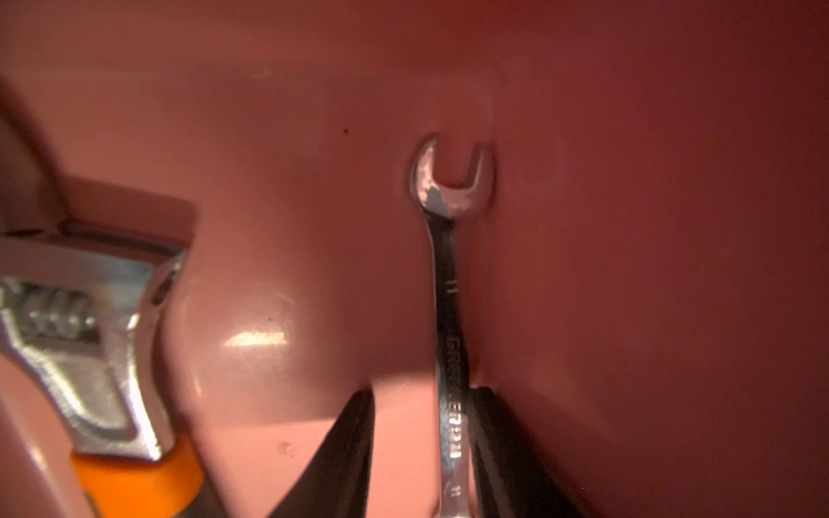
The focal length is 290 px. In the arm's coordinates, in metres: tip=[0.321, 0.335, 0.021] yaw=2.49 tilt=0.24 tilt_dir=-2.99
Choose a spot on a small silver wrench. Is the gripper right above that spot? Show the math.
Small silver wrench: pixel (450, 314)
Where the gripper would land: (426, 421)
Gap right in the picture ≈ 0.007 m
Gap up in the picture ≈ 0.035 m
Picture right, in the arm's axes = (cos(yaw), sin(yaw)) = (cos(2.49), sin(2.49)) = (-0.795, 0.606)
Picture up, in the arm's axes = (-sin(yaw), cos(yaw)) = (-0.606, -0.795)
Move = gap right × picture right + gap up × picture up = 0.007 × (-0.795, 0.606) + 0.035 × (-0.606, -0.795) = (-0.027, -0.024) m
New position = tip + move = (0.321, 0.335) + (-0.027, -0.024) = (0.294, 0.311) m
Distance to move = √((-0.027)² + (-0.024)²) = 0.036 m
Lined up (within 0.02 m)? 0.036 ≥ 0.02, so no
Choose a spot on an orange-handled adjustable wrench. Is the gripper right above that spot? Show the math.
Orange-handled adjustable wrench: pixel (90, 350)
Where the gripper would land: (426, 421)
Gap right in the picture ≈ -0.078 m
Gap up in the picture ≈ 0.039 m
Picture right, in the arm's axes = (cos(yaw), sin(yaw)) = (cos(2.49), sin(2.49)) = (-0.795, 0.606)
Picture up, in the arm's axes = (-sin(yaw), cos(yaw)) = (-0.606, -0.795)
Move = gap right × picture right + gap up × picture up = -0.078 × (-0.795, 0.606) + 0.039 × (-0.606, -0.795) = (0.038, -0.078) m
New position = tip + move = (0.321, 0.335) + (0.038, -0.078) = (0.359, 0.257) m
Distance to move = √(0.038² + (-0.078)²) = 0.087 m
Lined up (within 0.02 m)? 0.087 ≥ 0.02, so no
